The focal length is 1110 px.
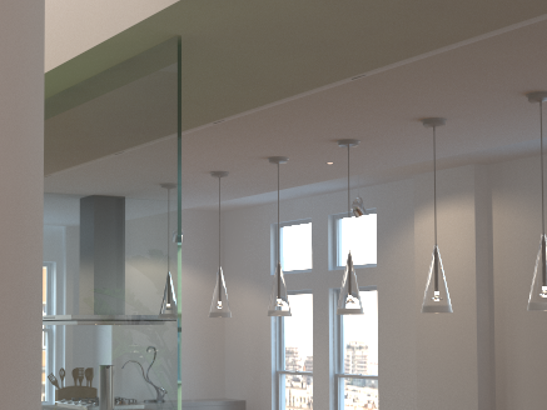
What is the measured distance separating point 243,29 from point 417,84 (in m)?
2.02

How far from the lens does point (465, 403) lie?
845 cm

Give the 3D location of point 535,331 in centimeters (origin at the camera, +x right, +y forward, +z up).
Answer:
(188, 808, -92)

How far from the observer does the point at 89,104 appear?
3.57 metres

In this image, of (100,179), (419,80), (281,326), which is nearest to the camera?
(100,179)

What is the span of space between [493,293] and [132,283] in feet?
18.4

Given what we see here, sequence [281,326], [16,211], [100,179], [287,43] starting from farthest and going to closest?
[281,326] → [100,179] → [287,43] → [16,211]

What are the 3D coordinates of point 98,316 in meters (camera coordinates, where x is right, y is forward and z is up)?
(-0.55, 3.43, -0.35)

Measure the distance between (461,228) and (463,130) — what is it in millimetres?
2619

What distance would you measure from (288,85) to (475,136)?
2.76 metres

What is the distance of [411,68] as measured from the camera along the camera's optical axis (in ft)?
15.2

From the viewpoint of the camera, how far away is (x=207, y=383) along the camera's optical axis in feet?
37.8

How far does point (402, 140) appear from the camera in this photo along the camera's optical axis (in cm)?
638

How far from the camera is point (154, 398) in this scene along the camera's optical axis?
3.09 metres

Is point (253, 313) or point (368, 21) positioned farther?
point (253, 313)

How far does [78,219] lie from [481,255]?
5.37 meters

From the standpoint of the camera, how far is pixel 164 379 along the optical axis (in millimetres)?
3043

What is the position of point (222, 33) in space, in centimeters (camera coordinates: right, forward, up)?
(-14, 308, 47)

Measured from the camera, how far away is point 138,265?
3217 millimetres

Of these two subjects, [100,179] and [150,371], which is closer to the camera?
[150,371]

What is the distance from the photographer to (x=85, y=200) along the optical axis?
11.7 ft

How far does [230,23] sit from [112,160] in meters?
0.67

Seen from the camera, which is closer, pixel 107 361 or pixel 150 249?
pixel 150 249
